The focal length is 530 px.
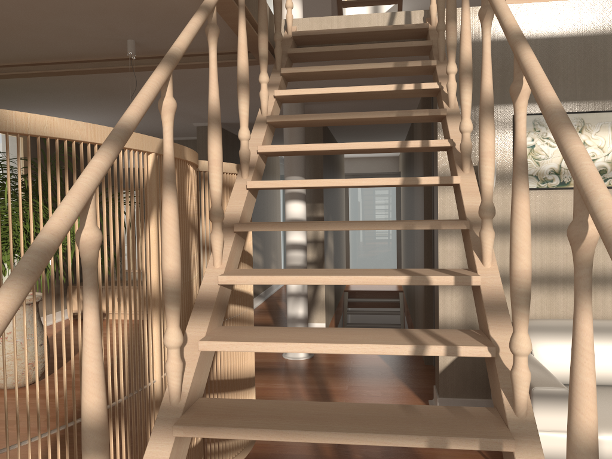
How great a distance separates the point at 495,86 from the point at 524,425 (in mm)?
2629

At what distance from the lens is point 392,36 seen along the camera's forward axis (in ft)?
11.3

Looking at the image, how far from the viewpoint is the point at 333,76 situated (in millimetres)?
3099

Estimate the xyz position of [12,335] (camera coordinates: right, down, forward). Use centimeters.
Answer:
(-230, 83, 415)

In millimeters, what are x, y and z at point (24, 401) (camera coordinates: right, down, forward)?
(-2107, 1287, 3971)

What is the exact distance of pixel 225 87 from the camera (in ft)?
14.1

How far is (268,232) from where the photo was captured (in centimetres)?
870

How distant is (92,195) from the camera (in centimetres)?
105

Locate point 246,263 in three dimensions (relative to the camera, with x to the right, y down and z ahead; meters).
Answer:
(-0.32, 0.18, 2.85)

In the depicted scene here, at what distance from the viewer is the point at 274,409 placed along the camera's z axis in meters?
1.49

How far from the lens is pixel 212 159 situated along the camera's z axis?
1855 mm

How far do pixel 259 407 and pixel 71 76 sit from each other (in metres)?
3.29

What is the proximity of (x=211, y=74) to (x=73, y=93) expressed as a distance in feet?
10.1

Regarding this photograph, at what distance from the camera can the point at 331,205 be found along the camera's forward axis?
22.5 ft

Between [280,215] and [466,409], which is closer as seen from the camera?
[466,409]

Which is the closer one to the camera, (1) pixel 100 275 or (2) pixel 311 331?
(1) pixel 100 275

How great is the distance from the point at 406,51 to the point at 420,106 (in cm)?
177

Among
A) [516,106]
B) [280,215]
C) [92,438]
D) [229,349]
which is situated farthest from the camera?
[280,215]

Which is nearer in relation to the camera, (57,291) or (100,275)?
(100,275)

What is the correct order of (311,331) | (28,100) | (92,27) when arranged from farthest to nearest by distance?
(28,100) → (92,27) → (311,331)

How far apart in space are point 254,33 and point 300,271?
5.57 ft

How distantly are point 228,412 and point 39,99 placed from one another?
4.15 metres

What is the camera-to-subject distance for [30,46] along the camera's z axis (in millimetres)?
3414
